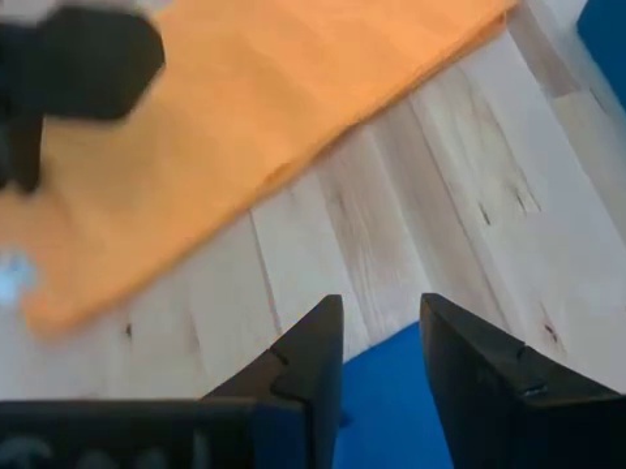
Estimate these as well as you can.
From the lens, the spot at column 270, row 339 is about 8 inches away.
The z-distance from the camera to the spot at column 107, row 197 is 9 inches.
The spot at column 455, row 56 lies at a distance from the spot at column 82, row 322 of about 11 inches.
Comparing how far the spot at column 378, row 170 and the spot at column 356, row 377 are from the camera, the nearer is the spot at column 356, row 377.
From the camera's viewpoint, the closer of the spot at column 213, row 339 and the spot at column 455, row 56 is the spot at column 213, row 339.
